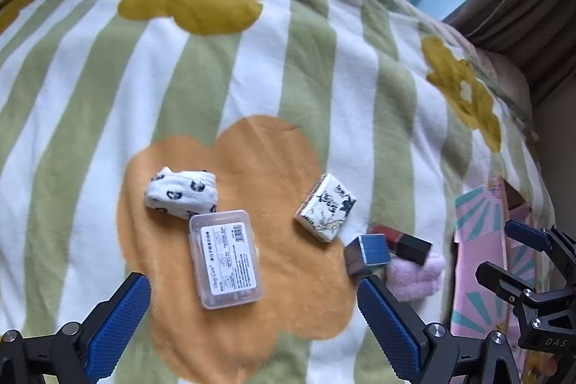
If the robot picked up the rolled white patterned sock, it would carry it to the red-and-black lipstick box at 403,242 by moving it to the right in the frame.
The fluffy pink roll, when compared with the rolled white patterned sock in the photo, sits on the right.
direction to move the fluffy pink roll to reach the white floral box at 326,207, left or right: left
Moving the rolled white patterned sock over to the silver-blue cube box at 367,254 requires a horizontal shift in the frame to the right.
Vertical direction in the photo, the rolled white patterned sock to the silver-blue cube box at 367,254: down.
